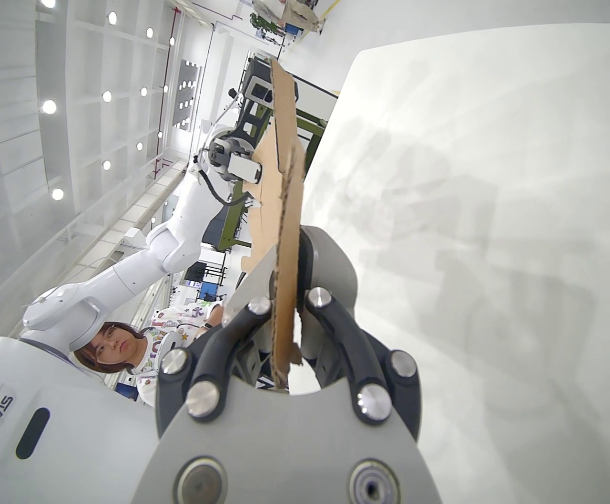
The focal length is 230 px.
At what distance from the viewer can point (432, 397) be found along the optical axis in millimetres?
176

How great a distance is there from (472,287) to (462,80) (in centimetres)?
20.5

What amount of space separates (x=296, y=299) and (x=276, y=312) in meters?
0.017

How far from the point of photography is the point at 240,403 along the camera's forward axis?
0.056 metres

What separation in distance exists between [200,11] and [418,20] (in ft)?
21.347

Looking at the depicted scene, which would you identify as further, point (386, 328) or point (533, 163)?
point (386, 328)

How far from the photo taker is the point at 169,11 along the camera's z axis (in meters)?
4.956

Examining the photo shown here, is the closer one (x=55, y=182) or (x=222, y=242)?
(x=222, y=242)

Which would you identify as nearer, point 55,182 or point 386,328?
point 386,328

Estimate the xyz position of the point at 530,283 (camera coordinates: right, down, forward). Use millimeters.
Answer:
(149, 29, 133)

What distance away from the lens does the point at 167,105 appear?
5960 millimetres

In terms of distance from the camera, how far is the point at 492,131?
0.178 metres

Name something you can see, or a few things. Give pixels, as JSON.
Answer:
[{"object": "sheet", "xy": [286, 210]}]

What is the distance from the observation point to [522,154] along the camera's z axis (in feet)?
0.499

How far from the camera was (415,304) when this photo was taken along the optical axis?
21.5 cm

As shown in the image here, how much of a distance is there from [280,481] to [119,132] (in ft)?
22.655

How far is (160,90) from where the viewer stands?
5757mm

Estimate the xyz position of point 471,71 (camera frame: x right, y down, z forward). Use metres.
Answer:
(0.171, -0.166, 0.206)
